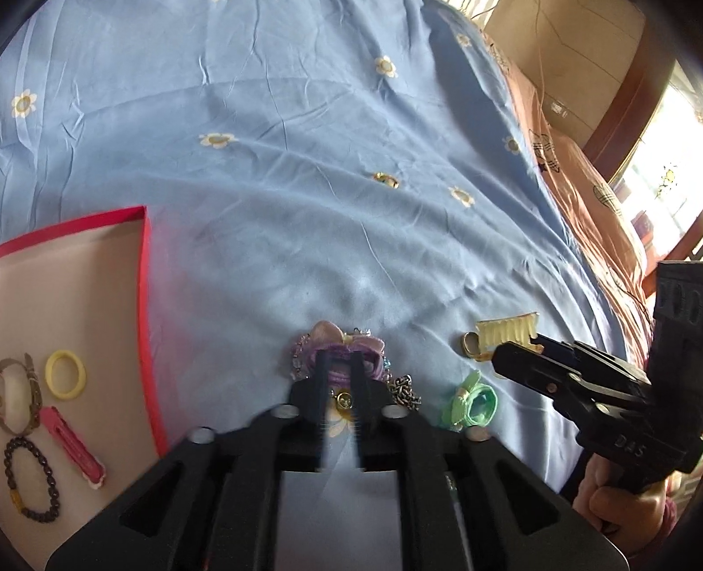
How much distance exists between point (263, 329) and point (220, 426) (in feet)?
0.23

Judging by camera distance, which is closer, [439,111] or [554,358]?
[554,358]

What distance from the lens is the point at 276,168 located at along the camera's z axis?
255 millimetres

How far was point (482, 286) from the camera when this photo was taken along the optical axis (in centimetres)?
26.2

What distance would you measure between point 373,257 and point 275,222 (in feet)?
0.29

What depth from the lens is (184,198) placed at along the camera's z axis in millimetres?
199

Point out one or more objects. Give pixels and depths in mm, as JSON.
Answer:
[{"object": "blue daisy-print bedsheet", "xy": [306, 131], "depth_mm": 317}]

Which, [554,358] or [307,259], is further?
[307,259]

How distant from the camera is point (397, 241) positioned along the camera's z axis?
0.25 m

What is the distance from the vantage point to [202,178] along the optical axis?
0.21 metres

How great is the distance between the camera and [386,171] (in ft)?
1.08

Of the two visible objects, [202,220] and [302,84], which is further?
[302,84]

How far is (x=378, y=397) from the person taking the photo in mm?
89

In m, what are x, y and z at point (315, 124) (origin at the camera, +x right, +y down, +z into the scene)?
(-0.048, -0.225, 0.332)

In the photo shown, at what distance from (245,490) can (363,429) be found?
0.04m

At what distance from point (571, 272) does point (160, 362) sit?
0.66m

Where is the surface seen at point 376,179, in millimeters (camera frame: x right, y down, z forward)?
(29, -122, 298)

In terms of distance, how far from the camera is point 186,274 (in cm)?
17.4
